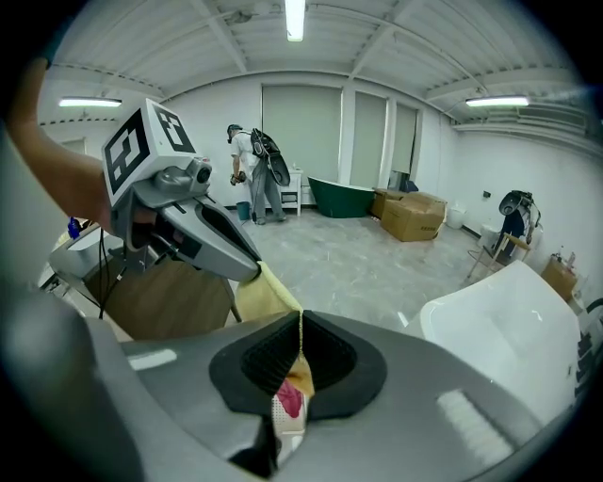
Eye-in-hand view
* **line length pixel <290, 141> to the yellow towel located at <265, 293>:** 3.2 m
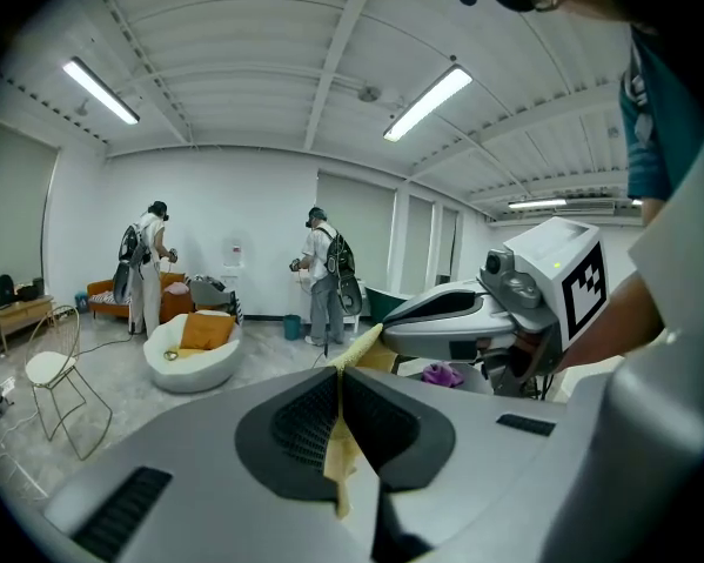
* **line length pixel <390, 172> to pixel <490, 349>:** 3.5 m
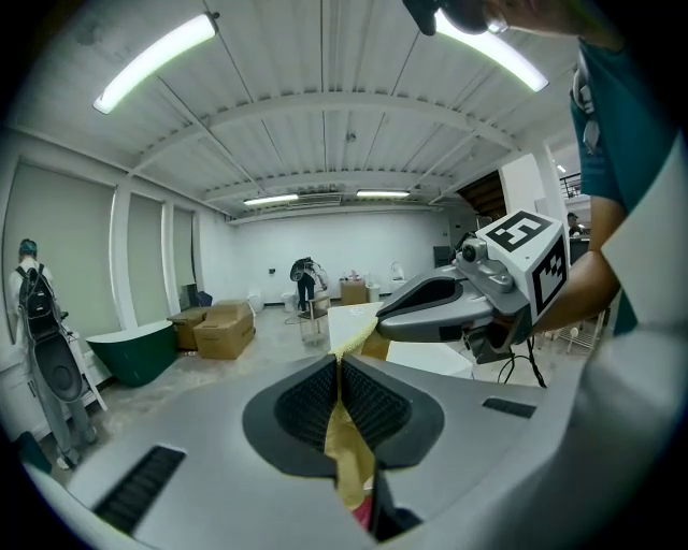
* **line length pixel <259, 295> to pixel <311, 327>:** 2.2 m
